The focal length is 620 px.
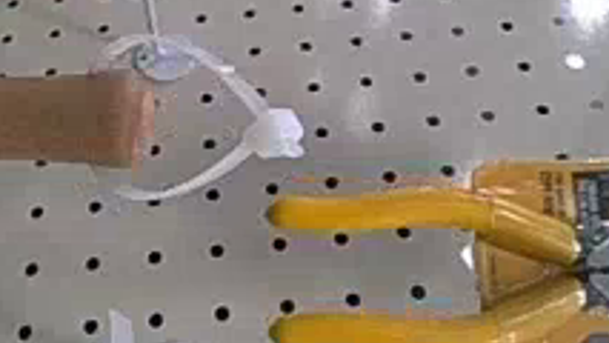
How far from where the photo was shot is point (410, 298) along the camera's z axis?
0.28 meters

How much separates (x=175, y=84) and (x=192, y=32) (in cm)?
3.8

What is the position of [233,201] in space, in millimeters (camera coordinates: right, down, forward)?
(-35, 14, 301)

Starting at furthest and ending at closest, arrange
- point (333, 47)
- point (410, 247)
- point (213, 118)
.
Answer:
point (333, 47), point (213, 118), point (410, 247)

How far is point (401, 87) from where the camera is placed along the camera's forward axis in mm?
338

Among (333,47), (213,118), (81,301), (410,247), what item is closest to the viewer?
(81,301)

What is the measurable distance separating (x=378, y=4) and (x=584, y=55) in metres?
0.12

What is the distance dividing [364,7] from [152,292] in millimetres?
203

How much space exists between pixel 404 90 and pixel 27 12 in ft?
0.75

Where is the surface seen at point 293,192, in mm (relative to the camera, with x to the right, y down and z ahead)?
(-6, 10, 305)

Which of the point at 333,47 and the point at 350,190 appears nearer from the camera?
the point at 350,190

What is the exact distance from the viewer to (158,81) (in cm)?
33.3

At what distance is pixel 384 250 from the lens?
0.965 feet

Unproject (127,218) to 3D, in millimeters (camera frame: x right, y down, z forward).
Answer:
(-86, 23, 294)

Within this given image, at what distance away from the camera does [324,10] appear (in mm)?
362

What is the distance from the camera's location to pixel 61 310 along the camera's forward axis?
0.27 meters

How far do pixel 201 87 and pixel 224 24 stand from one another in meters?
0.05

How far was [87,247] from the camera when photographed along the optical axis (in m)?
0.29

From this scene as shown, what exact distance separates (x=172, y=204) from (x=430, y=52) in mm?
165

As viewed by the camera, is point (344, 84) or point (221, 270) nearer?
point (221, 270)

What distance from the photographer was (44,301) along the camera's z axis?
0.27 metres

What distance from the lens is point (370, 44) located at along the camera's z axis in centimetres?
35.2
